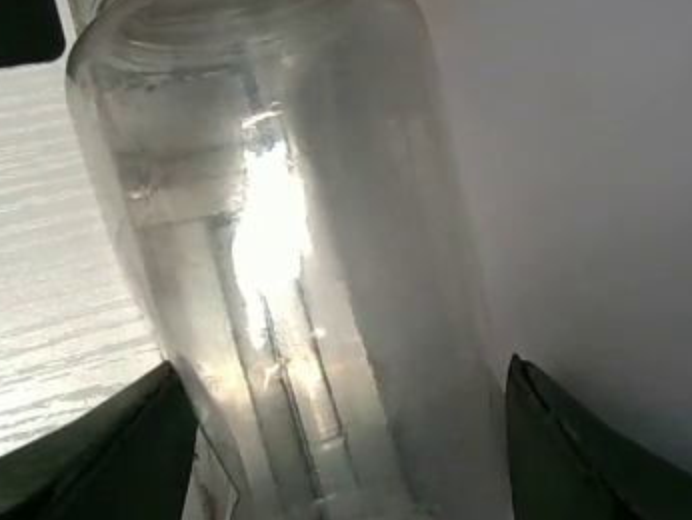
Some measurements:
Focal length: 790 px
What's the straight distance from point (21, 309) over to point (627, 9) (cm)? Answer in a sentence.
Between point (21, 309) and point (627, 9), the distance is 12.7 centimetres.

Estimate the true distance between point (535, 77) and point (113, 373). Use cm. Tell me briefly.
Straight-line distance, point (535, 77) to point (113, 373): 10.2 centimetres.

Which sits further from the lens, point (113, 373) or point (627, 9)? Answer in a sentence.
Seen from the camera, of point (627, 9) and point (113, 373) the further one is point (113, 373).

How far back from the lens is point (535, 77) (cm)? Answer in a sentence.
The distance between the lens and point (535, 77) is 13.1 centimetres.

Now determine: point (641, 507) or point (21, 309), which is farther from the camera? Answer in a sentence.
For point (641, 507) versus point (21, 309), the deeper object is point (21, 309).

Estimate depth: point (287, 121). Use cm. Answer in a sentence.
Measured from the camera, point (287, 121) is 13.2 centimetres away.

